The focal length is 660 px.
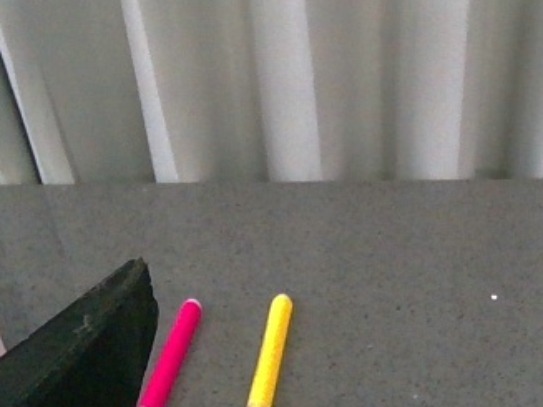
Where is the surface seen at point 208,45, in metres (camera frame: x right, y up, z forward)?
(-0.060, 0.153, 0.642)

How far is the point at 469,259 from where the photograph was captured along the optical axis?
0.541m

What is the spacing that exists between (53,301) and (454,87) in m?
0.383

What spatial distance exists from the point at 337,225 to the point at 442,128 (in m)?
0.140

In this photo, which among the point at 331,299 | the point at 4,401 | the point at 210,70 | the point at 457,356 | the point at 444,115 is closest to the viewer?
the point at 4,401

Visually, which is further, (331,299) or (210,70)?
(210,70)

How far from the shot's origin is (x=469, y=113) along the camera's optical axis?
60.3cm

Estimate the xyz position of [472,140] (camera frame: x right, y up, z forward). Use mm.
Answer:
(196, 61, 625)

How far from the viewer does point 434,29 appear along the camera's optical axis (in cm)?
56.6

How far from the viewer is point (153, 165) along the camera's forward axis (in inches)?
27.37

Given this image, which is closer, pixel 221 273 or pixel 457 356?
pixel 457 356

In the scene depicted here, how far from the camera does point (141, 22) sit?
0.576m

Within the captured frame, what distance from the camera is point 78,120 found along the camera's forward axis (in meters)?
0.687

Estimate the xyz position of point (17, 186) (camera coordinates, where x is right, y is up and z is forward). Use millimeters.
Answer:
(-252, 19, 704)

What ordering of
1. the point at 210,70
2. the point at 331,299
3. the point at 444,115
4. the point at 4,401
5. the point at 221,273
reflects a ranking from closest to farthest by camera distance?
the point at 4,401, the point at 331,299, the point at 221,273, the point at 444,115, the point at 210,70

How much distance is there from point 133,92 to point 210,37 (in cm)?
10.1

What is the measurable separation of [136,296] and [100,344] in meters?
0.012

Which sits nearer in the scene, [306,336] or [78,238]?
[306,336]

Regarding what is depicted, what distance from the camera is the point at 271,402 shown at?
44.1 centimetres

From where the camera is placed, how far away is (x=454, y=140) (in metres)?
0.622

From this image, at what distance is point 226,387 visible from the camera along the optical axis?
0.462 metres

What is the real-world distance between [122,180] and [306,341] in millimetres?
349

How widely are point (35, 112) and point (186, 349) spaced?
0.976ft
